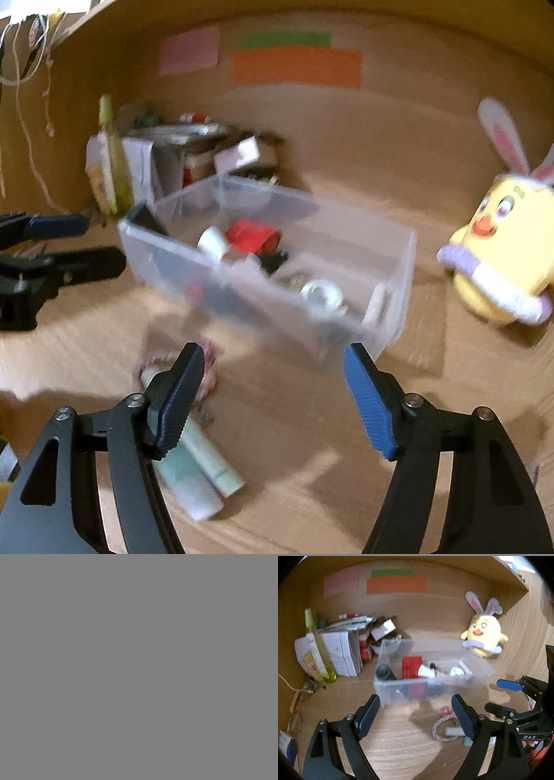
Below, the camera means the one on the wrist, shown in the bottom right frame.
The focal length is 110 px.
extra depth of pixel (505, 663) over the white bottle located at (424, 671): 13.3 cm
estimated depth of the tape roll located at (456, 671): 27.0 cm
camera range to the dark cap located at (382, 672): 15.9 cm
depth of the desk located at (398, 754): 13.1 cm
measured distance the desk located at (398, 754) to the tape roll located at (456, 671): 23.8 cm
